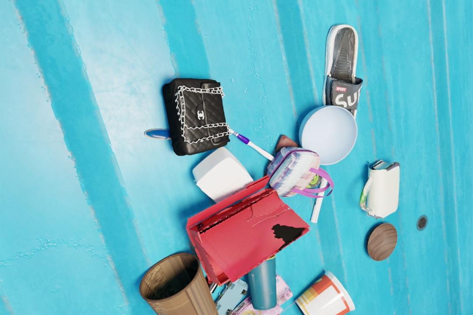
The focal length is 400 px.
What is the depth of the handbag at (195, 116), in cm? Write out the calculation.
Edges: (188, 78), (202, 152)
Physical span across the view ≈ 15.3 cm
Span in pixels = √((202 - 188)² + (152 - 78)²) = 75 px
Depth = focal length × physical span / span in pixels = 400 × 15.3 / 75 = 81.6 cm
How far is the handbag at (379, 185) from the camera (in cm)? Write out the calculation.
Edges: (384, 161), (375, 218)
Physical span across the view ≈ 16.1 cm
Span in pixels = √((384 - 375)² + (218 - 161)²) = 58 px
Depth = focal length × physical span / span in pixels = 400 × 16.1 / 58 = 111.0 cm
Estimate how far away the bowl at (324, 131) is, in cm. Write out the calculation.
Edges: (327, 105), (327, 165)
Physical span across the view ≈ 14.9 cm
Span in pixels = 165 - 105 = 60 px
Depth = focal length × physical span / span in pixels = 400 × 14.9 / 60 = 99.3 cm
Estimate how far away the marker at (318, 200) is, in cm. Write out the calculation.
Edges: (324, 178), (312, 222)
Physical span across the view ≈ 12.2 cm
Span in pixels = √((324 - 312)² + (222 - 178)²) = 46 px
Depth = focal length × physical span / span in pixels = 400 × 12.2 / 46 = 106.1 cm
